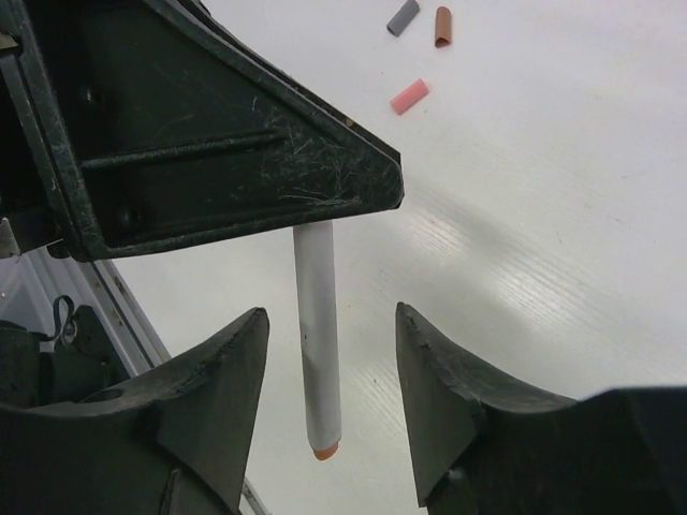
**Is 6 centimetres more than the distance from the fingertips to the white pen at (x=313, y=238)? (yes/no)**
Yes

